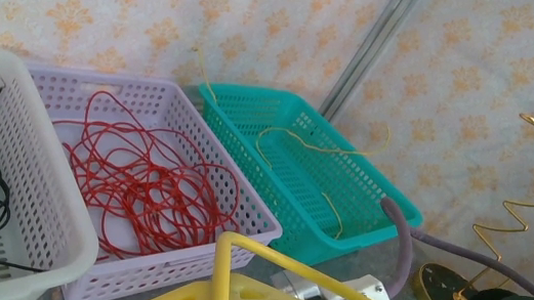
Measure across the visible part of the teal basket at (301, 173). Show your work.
True size ≈ 34.3 cm
Edges: (199, 87), (364, 246)
Apparent size = √((364 - 199)² + (246 - 87)²) = 229 px
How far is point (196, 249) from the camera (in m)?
0.41
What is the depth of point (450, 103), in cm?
77.6
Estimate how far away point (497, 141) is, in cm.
71.6
